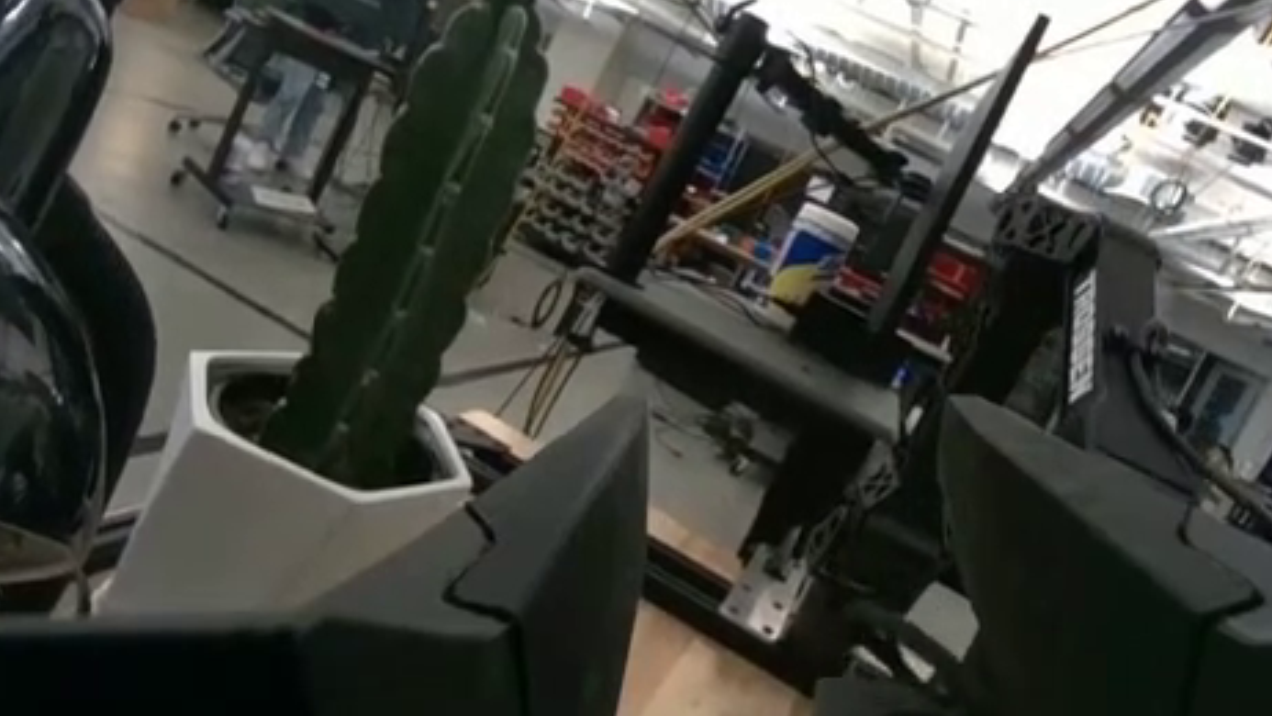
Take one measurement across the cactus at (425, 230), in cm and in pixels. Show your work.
Physical size ≈ 6.0 cm
Edges: (363, 204), (488, 257)
Apparent size = √((488 − 363)² + (257 − 204)²) = 136 px
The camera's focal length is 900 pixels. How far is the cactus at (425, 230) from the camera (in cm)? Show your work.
Depth = focal length × physical size / apparent size = 900 × 6.0 / 136 = 39.7 cm
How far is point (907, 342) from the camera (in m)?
1.315
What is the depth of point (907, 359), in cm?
130.6
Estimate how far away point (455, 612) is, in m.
0.057
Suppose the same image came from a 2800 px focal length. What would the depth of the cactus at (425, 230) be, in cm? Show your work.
Depth = focal length × physical size / apparent size = 2800 × 6.0 / 136 = 123.5 cm
